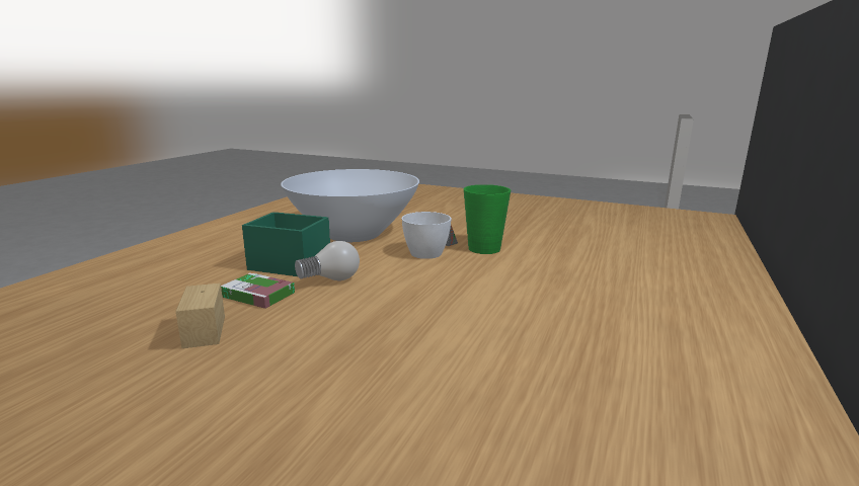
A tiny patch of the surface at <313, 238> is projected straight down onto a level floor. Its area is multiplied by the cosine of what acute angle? 90 degrees
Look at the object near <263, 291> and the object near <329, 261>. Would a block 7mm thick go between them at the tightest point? yes
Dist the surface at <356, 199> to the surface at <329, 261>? 135mm
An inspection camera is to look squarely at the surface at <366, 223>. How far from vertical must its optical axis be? 51 degrees
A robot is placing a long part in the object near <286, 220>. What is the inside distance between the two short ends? 85mm
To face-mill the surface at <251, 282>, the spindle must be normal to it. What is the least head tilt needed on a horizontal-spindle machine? 90 degrees
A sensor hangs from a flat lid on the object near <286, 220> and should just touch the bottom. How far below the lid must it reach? 63mm
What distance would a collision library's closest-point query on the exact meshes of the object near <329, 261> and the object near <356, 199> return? 84mm
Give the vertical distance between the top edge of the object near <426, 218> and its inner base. 54mm
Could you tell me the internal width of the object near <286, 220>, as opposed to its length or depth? 67mm
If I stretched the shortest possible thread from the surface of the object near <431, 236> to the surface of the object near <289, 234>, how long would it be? 110mm
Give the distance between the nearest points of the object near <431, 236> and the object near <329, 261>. 97mm
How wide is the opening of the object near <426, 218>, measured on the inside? 73mm
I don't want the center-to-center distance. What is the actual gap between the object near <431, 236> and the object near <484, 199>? 27mm
